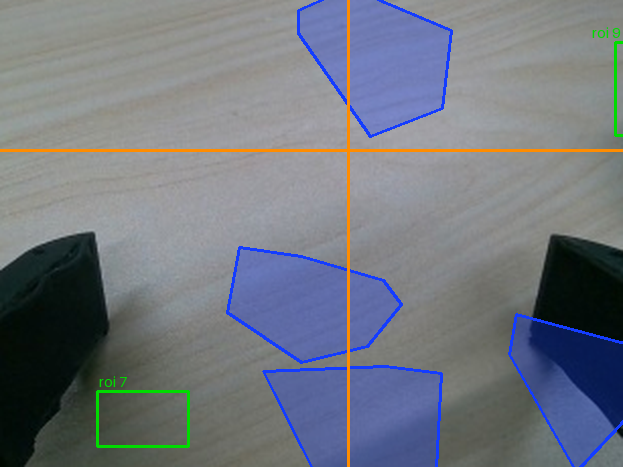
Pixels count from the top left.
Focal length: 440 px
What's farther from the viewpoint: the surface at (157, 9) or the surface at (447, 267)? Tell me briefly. The more distant is the surface at (157, 9).
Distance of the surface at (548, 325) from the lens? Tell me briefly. Somewhere near 0.087 m.
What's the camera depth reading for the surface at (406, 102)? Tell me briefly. Around 0.126 m.
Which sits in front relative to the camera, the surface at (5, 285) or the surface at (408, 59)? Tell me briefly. I'd say the surface at (5, 285).
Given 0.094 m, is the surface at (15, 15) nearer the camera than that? No
